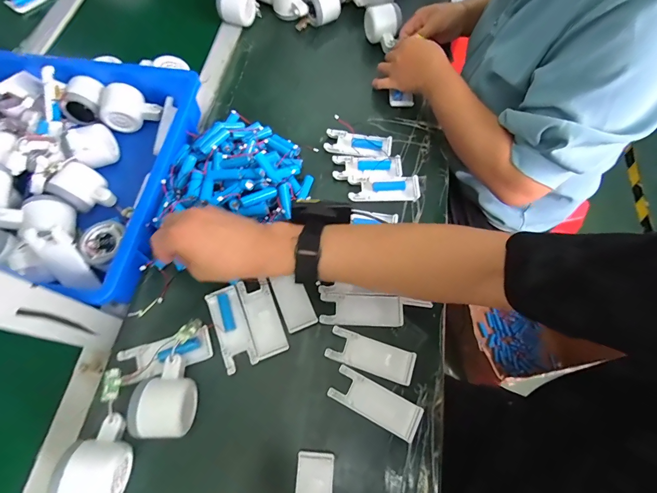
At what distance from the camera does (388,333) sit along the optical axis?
0.44 m

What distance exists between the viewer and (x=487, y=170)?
1.632ft

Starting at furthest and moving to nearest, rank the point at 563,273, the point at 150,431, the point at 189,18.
1. the point at 189,18
2. the point at 150,431
3. the point at 563,273

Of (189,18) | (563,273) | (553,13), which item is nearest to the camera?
(563,273)

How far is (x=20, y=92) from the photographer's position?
0.52 meters

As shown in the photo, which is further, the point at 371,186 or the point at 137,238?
the point at 371,186

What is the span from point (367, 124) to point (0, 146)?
1.702 ft

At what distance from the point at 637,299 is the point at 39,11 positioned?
112.4 centimetres

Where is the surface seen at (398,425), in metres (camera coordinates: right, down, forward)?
(0.080, 0.204, 0.397)

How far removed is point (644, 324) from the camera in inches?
9.67

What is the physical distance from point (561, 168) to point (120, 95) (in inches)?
25.44

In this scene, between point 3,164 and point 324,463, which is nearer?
point 324,463

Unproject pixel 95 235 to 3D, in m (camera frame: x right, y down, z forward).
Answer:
(-0.292, -0.013, 0.434)

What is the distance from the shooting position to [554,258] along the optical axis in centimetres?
28.9

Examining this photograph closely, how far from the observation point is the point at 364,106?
24.05 inches

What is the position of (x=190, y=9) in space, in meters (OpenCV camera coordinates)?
(-0.565, -0.969, 1.420)

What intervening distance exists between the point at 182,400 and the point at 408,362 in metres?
0.26

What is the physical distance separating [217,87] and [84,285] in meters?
0.40

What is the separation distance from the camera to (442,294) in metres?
0.35

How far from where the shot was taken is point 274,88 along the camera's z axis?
2.037ft

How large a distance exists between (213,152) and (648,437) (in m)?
0.53

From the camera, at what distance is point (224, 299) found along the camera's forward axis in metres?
0.45
